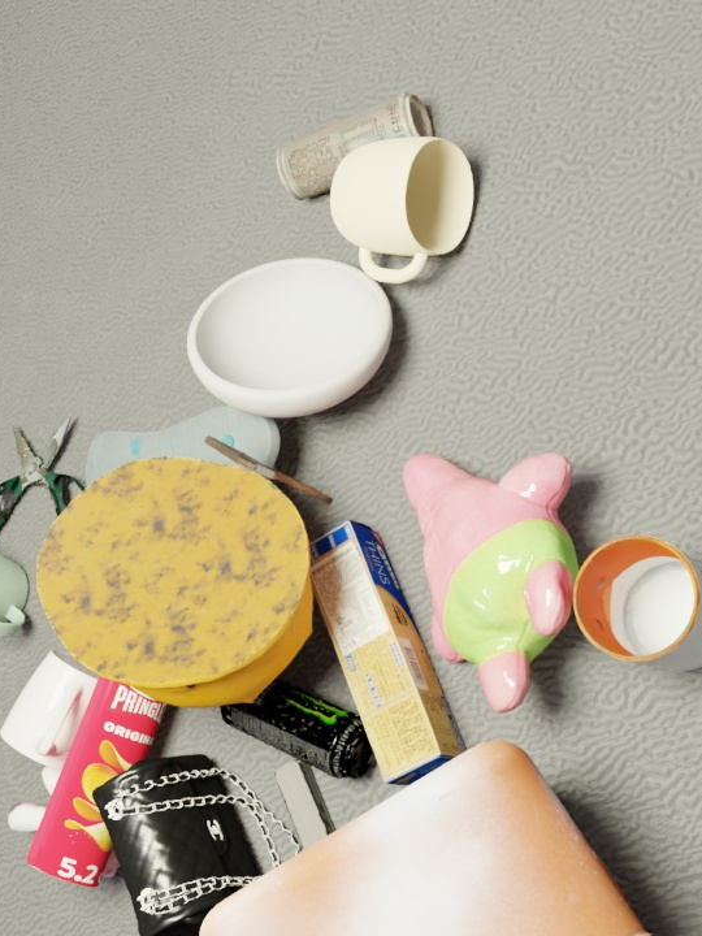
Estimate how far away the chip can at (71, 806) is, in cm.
105.0
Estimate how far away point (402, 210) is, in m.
0.965
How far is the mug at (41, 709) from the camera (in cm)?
109.1
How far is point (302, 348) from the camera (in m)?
1.001
